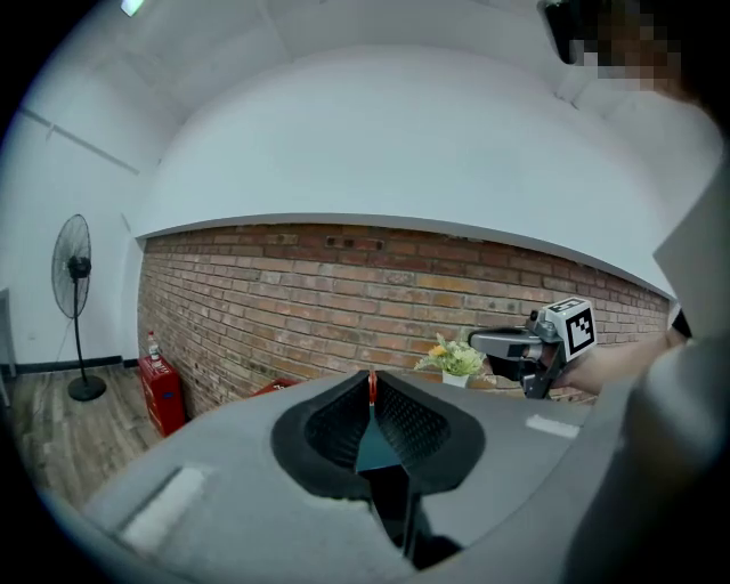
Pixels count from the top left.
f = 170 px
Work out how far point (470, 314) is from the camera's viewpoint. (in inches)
around 22 inches

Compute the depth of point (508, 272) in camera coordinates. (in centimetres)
around 56 centimetres

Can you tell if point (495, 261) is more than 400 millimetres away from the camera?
yep

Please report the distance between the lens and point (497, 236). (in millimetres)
around 485 millimetres

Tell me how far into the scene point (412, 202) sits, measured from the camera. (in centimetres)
around 49 centimetres

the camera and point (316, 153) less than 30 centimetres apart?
nope

